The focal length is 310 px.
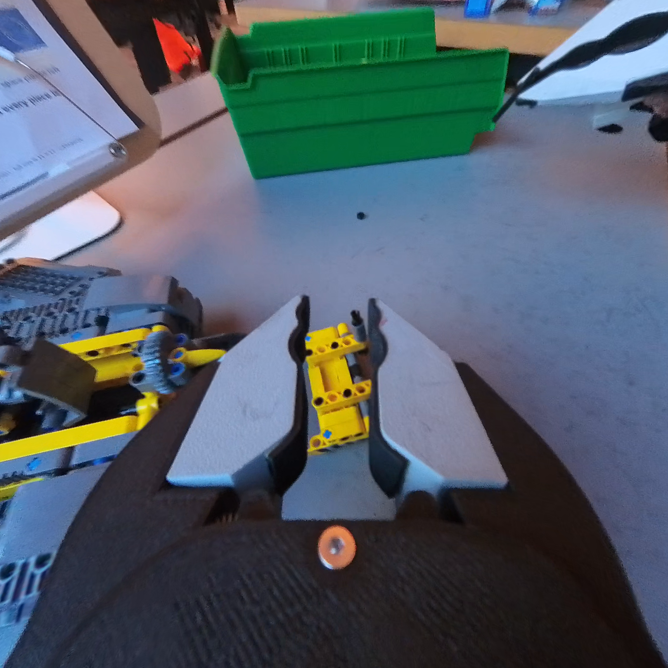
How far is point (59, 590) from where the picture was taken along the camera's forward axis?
5.0cm

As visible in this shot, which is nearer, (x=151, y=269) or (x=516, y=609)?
(x=516, y=609)

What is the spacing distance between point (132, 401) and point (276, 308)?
118mm

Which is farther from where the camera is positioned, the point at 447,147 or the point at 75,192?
the point at 447,147

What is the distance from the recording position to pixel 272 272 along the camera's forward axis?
0.895ft

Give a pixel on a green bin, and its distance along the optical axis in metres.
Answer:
(362, 110), 0.317 metres

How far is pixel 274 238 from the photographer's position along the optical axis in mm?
301

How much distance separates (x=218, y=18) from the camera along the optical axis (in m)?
3.500

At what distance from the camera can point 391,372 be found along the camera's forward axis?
91 millimetres

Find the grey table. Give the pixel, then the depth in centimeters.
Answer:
(492,279), 25.4 centimeters

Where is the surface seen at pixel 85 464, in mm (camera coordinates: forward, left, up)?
(128, 99, -52)

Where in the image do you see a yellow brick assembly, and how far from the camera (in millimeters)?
(336, 388), 181 millimeters

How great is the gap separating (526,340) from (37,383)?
0.888ft

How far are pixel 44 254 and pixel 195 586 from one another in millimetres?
369

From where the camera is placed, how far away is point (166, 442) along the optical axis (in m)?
0.072

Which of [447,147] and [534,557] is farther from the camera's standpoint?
[447,147]

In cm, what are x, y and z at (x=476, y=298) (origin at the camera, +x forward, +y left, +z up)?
(24.4, -11.4, 2.9)

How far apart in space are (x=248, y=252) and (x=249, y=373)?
225mm

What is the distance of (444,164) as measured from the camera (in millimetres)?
367

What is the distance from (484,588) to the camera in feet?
0.150
